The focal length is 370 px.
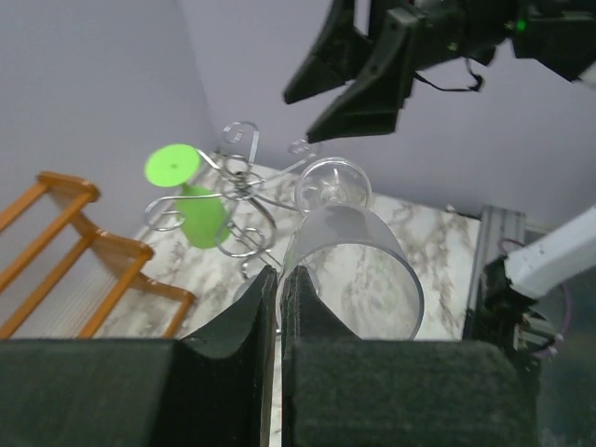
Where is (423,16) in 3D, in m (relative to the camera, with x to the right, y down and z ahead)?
(0.087, -0.151, 0.258)

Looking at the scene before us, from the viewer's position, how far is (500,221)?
0.83 metres

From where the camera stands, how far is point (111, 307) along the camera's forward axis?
0.56m

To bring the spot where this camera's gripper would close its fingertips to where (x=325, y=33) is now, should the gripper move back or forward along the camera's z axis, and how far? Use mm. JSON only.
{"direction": "forward", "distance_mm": 177}

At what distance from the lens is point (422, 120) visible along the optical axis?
77.3 centimetres

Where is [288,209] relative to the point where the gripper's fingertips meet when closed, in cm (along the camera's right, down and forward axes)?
(-2.5, -6.4, 74.6)

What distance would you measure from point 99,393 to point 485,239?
0.88m

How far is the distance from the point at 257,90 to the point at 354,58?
60.1cm

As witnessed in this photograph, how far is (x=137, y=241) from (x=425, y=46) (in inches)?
20.97

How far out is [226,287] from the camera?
759 mm

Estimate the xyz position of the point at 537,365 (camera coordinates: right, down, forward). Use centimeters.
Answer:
(40.5, 23.4, 61.8)

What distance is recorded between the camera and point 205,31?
840mm

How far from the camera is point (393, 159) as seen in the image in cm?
87.0

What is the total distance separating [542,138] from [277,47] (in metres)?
0.57

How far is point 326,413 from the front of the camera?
0.096 feet

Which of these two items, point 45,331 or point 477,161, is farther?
point 477,161

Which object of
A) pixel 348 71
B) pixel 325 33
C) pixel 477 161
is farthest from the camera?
pixel 477 161

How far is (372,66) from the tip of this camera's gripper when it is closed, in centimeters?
20.8

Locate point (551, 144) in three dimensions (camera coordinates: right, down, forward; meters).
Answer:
(0.487, -0.162, 0.702)

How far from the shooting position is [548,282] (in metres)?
0.53

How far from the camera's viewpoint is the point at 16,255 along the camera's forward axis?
1.819ft

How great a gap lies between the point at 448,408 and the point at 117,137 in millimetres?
848

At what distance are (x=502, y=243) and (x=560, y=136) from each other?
0.24 m

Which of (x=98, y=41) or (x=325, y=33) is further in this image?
(x=98, y=41)

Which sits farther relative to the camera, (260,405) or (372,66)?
(372,66)

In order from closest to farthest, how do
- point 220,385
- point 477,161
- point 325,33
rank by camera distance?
point 220,385
point 325,33
point 477,161

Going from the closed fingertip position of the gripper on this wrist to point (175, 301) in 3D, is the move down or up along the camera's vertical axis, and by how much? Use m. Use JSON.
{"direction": "down", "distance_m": 0.130}
